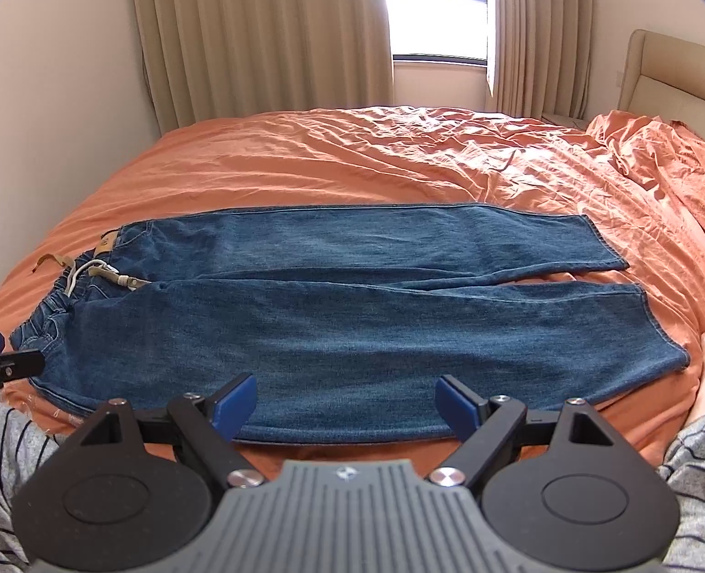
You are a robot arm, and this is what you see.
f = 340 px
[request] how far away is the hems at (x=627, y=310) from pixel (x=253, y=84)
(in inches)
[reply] ~76.7 in.
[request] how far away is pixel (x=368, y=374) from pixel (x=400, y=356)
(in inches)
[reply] ~1.5 in.
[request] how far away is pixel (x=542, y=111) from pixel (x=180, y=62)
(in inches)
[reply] ~83.7 in.
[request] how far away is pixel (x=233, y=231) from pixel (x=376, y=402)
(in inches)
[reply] ~15.6 in.
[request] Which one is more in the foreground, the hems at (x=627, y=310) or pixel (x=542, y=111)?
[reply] The hems at (x=627, y=310).
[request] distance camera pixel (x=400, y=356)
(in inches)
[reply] ~13.2 in.
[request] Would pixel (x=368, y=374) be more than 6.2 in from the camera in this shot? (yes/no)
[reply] Yes.
